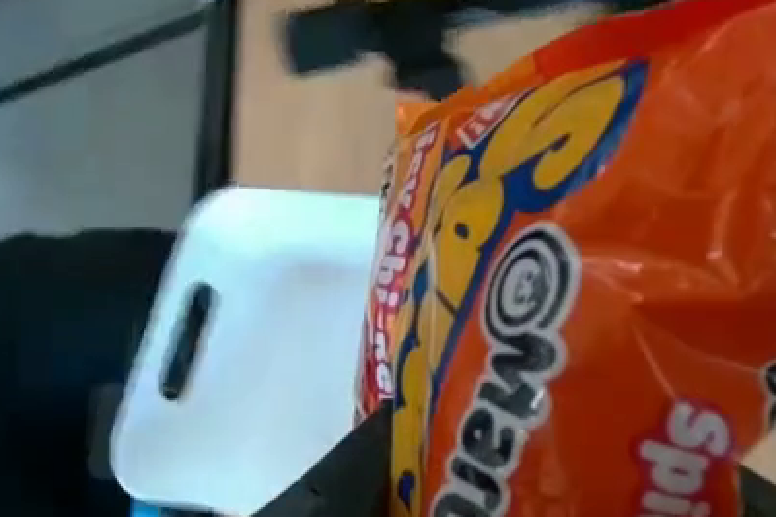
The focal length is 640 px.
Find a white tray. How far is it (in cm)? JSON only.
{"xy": [212, 451], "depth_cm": 32.9}
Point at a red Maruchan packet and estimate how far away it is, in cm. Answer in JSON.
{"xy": [648, 199], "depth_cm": 5.9}
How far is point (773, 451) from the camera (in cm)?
24.4
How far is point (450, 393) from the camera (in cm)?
6.8
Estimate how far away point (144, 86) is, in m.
1.66
